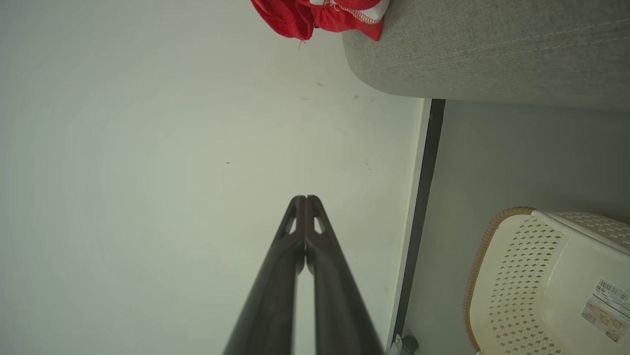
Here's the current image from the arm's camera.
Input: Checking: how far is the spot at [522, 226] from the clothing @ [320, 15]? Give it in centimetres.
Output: 40.0 centimetres
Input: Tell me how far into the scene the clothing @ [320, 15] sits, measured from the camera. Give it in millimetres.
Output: 258 millimetres, roughly.
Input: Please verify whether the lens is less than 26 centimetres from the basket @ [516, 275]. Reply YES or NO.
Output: NO
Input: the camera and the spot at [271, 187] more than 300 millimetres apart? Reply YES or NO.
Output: YES
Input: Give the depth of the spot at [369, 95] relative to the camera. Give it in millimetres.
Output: About 584 millimetres from the camera.
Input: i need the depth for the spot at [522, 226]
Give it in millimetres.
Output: 349 millimetres.
